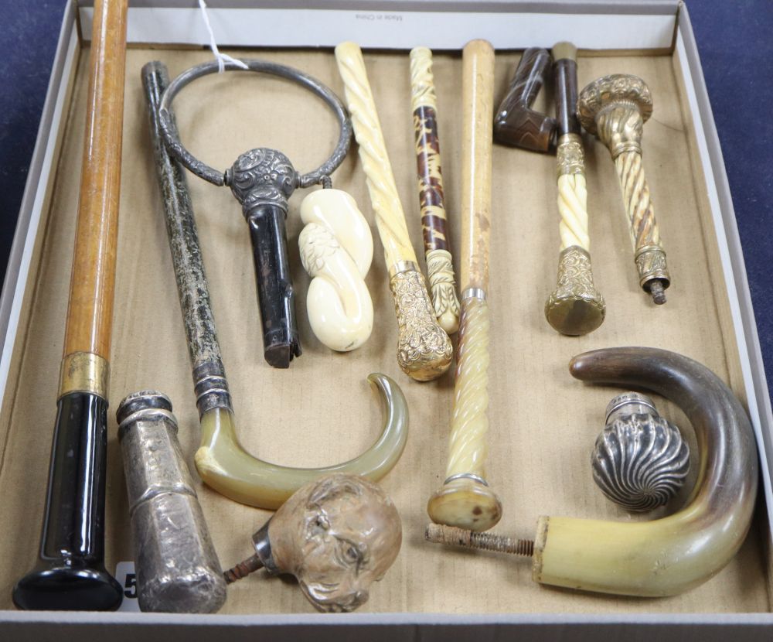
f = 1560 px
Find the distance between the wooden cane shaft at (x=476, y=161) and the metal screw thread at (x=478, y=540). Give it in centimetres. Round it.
Approx. 25 centimeters.
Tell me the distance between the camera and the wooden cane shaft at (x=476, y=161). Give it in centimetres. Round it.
Approx. 94 centimeters.
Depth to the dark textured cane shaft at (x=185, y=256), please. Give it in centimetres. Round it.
Approx. 89 centimeters.
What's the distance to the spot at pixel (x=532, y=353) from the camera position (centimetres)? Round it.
Approx. 89 centimeters.
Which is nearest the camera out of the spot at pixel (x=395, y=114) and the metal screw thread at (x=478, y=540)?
The metal screw thread at (x=478, y=540).
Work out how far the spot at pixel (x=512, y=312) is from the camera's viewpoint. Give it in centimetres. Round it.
Approx. 90 centimeters.
